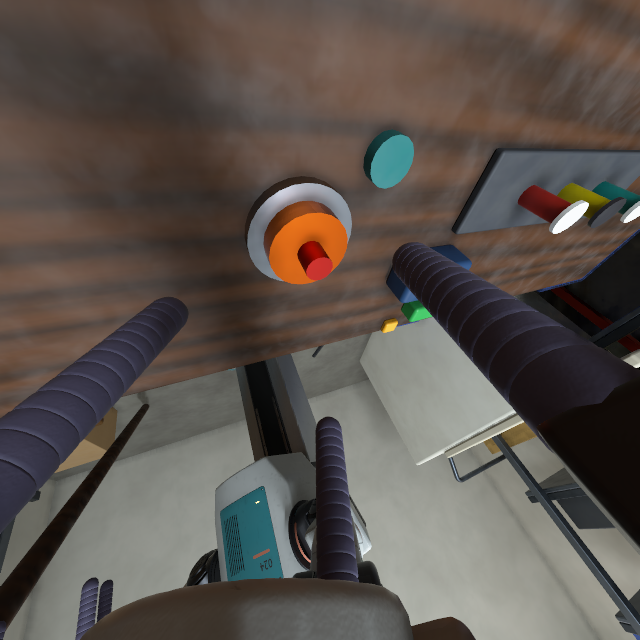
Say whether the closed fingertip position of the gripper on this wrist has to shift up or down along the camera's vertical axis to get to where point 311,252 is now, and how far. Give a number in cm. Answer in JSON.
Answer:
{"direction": "up", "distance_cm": 7.0}

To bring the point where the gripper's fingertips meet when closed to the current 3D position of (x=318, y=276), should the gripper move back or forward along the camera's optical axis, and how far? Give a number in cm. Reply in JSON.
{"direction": "forward", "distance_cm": 9.7}

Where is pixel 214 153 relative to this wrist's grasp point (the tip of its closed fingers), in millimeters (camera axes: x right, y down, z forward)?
(-70, -134, 50)

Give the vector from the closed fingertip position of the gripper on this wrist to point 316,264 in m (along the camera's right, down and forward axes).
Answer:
(0.006, -0.059, 0.085)

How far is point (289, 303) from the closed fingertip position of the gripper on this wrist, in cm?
20.9

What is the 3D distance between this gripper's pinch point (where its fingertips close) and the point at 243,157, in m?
0.157

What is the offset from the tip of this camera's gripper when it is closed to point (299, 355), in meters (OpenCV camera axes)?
(-0.153, 0.270, 1.879)

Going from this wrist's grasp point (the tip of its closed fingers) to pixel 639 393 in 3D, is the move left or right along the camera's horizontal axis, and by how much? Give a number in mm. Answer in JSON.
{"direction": "right", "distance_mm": 48}

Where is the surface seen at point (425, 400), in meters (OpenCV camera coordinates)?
(0.694, 0.529, 1.681)

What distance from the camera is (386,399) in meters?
2.154

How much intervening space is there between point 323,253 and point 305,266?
0.065 ft

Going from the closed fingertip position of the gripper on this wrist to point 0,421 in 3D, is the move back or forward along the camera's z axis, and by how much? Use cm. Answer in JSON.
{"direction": "back", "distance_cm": 8.2}

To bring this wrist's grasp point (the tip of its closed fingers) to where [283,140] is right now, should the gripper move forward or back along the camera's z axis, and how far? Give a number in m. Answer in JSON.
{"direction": "forward", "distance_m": 0.060}

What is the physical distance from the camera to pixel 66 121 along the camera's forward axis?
0.152 m

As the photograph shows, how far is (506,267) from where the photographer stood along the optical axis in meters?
0.498

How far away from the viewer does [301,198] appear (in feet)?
0.742

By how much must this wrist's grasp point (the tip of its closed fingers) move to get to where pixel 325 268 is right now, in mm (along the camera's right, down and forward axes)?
(14, -57, 93)

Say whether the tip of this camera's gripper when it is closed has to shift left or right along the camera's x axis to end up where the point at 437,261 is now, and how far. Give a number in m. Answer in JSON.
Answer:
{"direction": "right", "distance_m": 0.048}

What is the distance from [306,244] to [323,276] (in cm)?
3.3

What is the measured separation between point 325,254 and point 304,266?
22 millimetres
